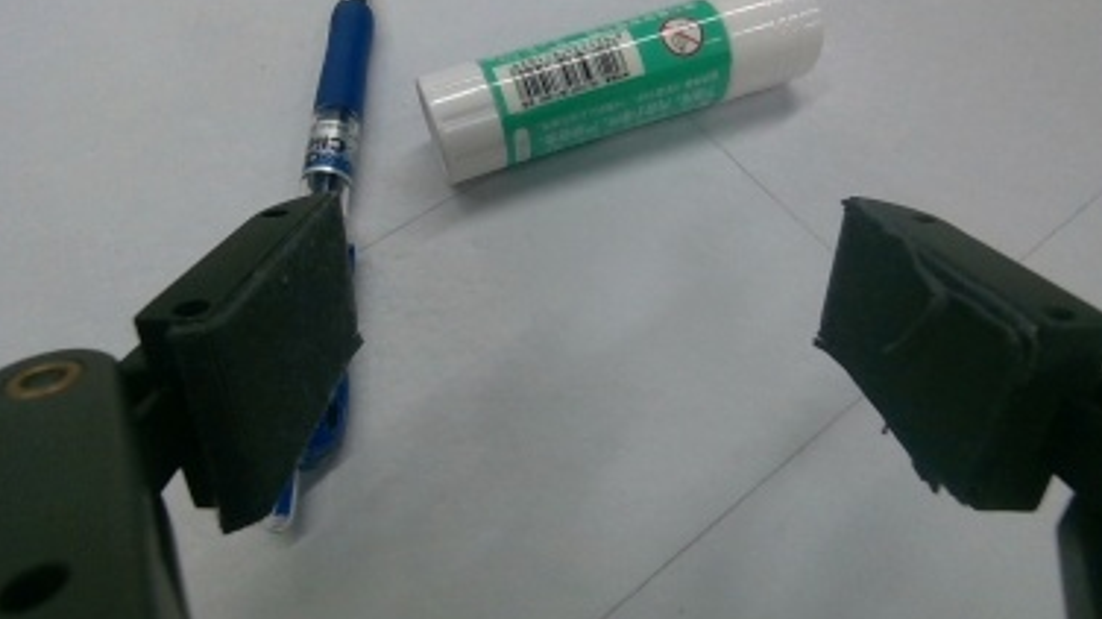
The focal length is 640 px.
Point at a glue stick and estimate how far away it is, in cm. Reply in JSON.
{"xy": [558, 95], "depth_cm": 14.1}
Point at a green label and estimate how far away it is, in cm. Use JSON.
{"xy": [611, 80], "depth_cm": 14.3}
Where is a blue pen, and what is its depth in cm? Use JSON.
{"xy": [344, 74], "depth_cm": 16.0}
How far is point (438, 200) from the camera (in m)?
0.154
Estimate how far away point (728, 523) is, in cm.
12.1
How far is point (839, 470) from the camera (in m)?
0.125
